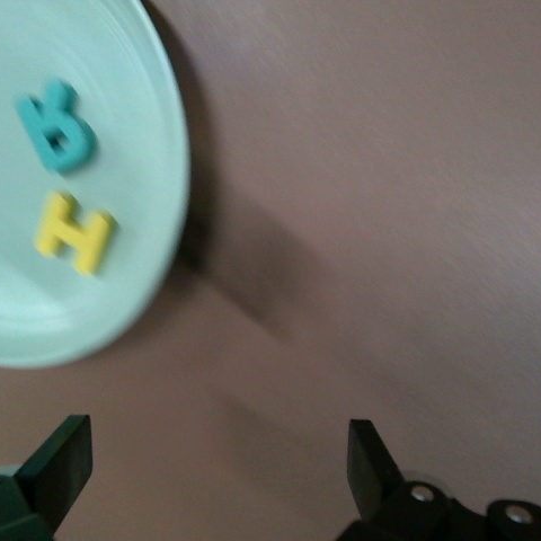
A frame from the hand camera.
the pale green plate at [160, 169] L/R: Left
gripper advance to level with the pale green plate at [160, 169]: 3cm
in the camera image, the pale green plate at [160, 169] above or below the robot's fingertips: Above
